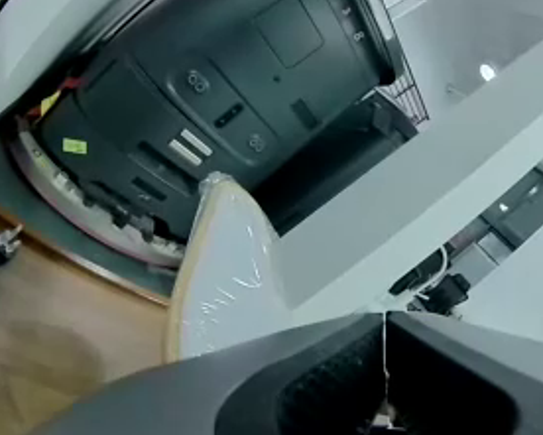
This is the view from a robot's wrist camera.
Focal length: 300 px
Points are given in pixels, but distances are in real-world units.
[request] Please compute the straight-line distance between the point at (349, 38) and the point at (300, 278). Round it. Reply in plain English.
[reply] That's roughly 0.66 metres.
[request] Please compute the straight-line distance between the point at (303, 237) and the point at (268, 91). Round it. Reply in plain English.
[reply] That's roughly 0.41 metres.
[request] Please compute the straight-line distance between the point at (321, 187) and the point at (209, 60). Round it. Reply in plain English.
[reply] That's roughly 0.63 metres.
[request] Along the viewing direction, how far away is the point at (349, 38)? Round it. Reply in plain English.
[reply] Estimated at 0.68 metres.
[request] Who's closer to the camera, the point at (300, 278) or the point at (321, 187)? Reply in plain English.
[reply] That would be the point at (300, 278).
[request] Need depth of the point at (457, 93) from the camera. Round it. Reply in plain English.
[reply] About 4.83 metres.
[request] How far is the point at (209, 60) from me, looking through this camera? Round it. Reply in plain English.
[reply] Depth: 0.67 metres.
